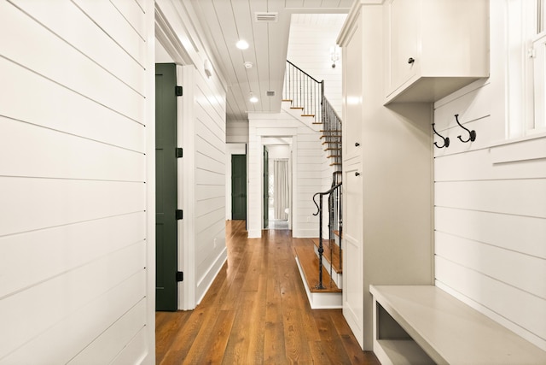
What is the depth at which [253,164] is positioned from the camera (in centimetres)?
639

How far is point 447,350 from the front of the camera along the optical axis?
1217 mm

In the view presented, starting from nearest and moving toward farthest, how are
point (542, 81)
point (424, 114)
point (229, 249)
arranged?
1. point (542, 81)
2. point (424, 114)
3. point (229, 249)

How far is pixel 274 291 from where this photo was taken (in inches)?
126

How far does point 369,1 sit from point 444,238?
65.0 inches

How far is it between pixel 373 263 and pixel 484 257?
661 millimetres

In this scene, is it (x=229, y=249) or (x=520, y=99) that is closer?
(x=520, y=99)

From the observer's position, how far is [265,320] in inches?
99.4

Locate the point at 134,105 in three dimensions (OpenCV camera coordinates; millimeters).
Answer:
(-759, -420, 1618)

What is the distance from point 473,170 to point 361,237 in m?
0.79

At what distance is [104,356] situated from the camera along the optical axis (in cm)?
133

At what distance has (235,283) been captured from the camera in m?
3.49

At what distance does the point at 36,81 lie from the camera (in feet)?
3.11

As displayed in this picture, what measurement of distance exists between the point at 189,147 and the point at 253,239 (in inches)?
151

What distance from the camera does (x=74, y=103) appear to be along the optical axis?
1.13 m

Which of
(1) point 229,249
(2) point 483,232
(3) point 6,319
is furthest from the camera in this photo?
(1) point 229,249

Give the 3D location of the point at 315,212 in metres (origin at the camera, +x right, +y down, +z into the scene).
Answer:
(0.90, 0.63, 6.28)

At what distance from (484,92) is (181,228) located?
8.06ft

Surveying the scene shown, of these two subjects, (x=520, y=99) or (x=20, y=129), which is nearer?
(x=20, y=129)

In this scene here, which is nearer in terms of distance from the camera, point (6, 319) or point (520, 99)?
point (6, 319)

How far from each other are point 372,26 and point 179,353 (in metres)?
2.59

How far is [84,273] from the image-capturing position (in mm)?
1194

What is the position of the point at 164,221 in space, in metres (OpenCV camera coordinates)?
(-1.01, 0.36, 2.73)
